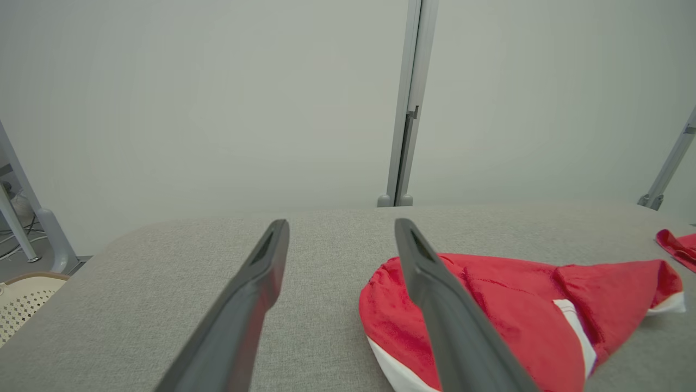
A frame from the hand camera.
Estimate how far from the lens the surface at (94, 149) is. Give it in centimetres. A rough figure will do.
About 65 centimetres
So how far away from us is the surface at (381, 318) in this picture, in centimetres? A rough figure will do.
About 21 centimetres
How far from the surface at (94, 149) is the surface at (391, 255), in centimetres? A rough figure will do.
About 79 centimetres
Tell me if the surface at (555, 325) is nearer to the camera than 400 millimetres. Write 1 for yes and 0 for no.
1
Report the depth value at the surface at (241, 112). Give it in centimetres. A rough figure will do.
About 67 centimetres
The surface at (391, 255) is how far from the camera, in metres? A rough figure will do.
About 0.35 metres
